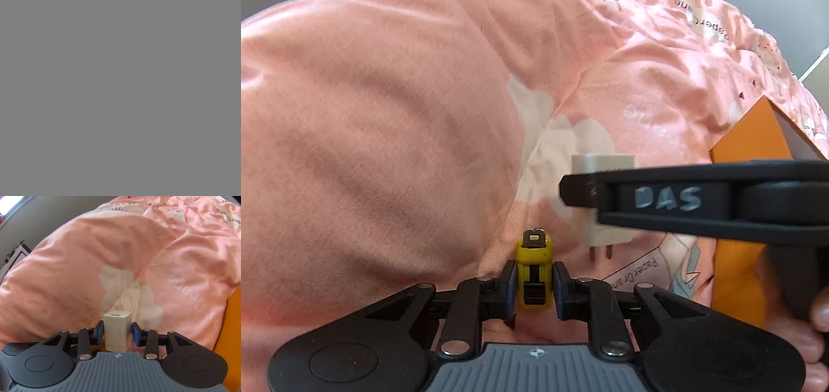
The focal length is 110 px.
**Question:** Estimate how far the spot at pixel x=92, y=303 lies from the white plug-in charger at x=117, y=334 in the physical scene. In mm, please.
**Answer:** 76 mm

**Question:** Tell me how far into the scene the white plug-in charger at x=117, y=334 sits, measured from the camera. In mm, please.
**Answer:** 124 mm

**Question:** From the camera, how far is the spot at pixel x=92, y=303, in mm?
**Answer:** 180 mm

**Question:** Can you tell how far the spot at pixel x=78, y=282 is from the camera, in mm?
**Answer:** 165 mm

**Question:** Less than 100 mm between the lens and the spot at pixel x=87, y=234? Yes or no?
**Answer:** No

